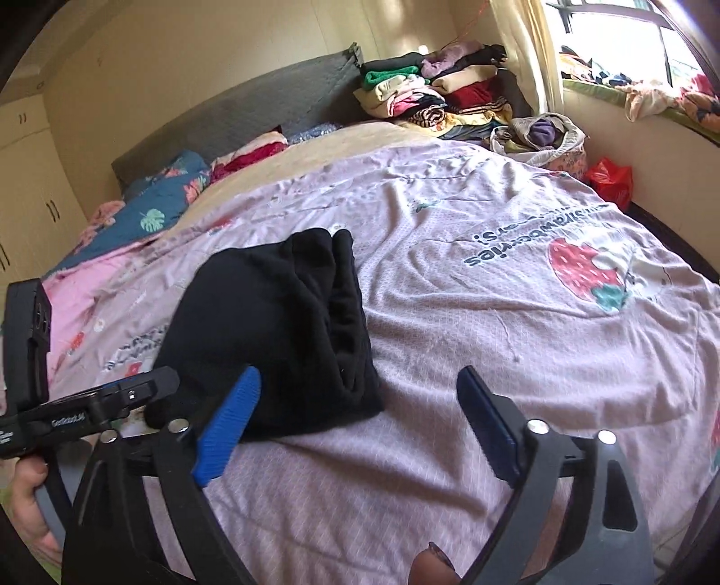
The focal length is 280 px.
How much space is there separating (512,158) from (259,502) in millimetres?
1473

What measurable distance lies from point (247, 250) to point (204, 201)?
100.9 cm

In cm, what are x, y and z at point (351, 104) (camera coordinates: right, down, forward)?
(-4.8, -135.0, 162.2)

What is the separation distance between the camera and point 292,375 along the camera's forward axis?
170mm

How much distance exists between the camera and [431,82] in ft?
4.051

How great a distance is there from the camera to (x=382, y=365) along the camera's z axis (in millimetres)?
202

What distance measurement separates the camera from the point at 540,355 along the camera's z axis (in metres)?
0.165

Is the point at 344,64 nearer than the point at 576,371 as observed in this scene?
No

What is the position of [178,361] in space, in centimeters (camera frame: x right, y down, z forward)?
(-14.5, 5.4, 18.5)

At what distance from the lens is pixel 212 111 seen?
58.38 inches

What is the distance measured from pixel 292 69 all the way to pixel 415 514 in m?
2.260

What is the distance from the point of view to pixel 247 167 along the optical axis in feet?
4.590

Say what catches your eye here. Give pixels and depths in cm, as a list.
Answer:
- garment [279,324]: 20.2 cm

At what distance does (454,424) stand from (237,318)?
0.181 meters

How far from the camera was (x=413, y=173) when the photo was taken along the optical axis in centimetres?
51.8

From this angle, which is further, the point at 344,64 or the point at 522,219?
the point at 344,64

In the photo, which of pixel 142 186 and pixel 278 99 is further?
pixel 278 99

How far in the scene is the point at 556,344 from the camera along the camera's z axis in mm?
169
